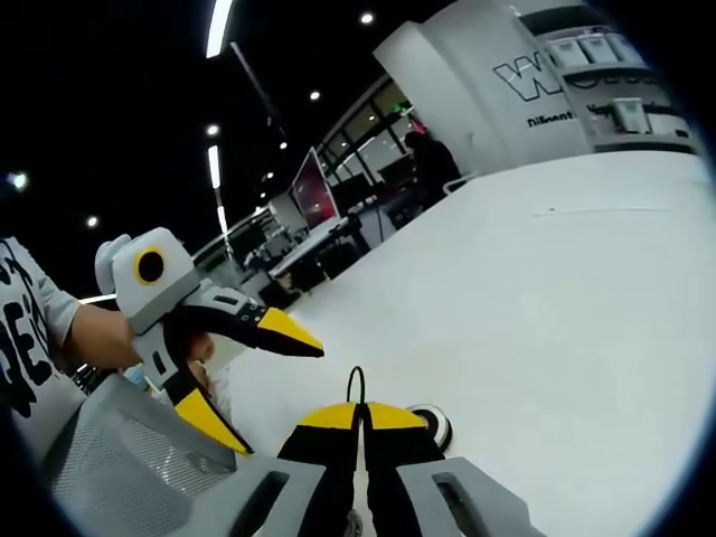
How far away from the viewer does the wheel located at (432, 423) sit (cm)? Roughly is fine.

About 12 cm

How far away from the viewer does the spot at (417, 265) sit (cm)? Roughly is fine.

About 41 cm

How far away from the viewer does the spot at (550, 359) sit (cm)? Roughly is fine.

About 13 cm

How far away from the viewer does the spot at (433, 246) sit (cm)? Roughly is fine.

About 46 cm

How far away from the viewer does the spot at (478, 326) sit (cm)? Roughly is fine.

About 21 cm

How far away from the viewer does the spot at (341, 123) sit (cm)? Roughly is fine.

About 316 cm

